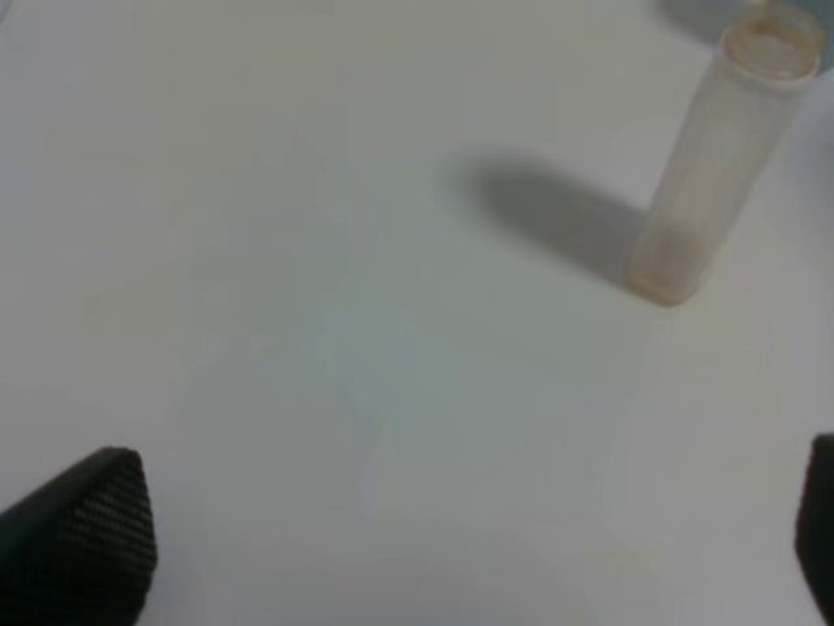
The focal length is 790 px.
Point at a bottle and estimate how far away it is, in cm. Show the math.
Pixel: (765, 64)
Endpoints: (681, 132), (759, 171)
Size in the image = sqrt((759 - 681)**2 + (171 - 132)**2) = 87 px
Real size ~ 3.5 cm
Depth = focal length * real size / size in the image = 790 * 3.5 / 87 = 31.8 cm
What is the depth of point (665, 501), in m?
0.33
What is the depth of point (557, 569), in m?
0.32
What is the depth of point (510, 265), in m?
0.40
